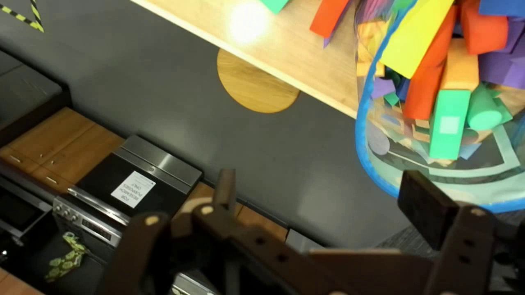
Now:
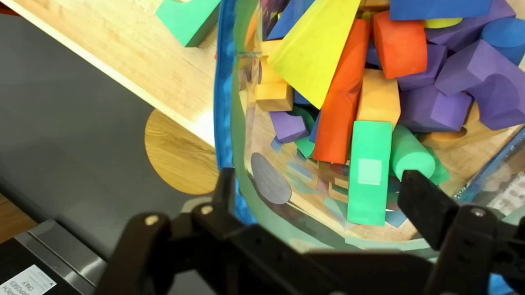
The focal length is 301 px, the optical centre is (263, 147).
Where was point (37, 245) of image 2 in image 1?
[131, 156]
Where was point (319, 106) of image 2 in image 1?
[409, 77]
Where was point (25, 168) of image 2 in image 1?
[99, 94]
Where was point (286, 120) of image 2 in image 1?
[379, 84]
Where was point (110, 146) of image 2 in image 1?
[168, 66]
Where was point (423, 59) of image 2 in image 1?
[503, 40]
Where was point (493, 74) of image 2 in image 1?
out of view
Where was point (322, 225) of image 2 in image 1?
[413, 163]
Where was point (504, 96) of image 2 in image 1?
out of view
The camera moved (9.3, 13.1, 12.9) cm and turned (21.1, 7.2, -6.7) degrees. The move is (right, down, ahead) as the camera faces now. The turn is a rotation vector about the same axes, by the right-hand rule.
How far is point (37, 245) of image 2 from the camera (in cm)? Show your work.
In image 1: (131, 156)
Lens distortion: small
Without the rotation = (131, 156) rotated by (-21.1, -7.2, 6.7) degrees = (63, 257)
Disparity in x = 63 - 37 = 26 px
Pixels from centre = 63 - 263 = -200 px
Depth = (focal length * move right - pixels from centre * move ahead) / disparity = (301 * 9.3 - (-200) * 12.9) / 26 = (2799.3 - (-2580)) / 26 = 5379.3 / 26 = 206.9 cm
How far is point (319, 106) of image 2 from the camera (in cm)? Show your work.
In image 1: (409, 77)
Lens distortion: small
Without the rotation = (409, 77) rotated by (-21.1, -7.2, 6.7) degrees = (364, 204)
Disparity in y = 204 - 106 = 98 px
Pixels from centre = 204 - 147 = 57 px
Depth = (focal length * move down - pixels from centre * move ahead) / disparity = (301 * 13.1 - 57 * 12.9) / 98 = (3943.1 - 735.3) / 98 = 3207.8 / 98 = 32.7 cm
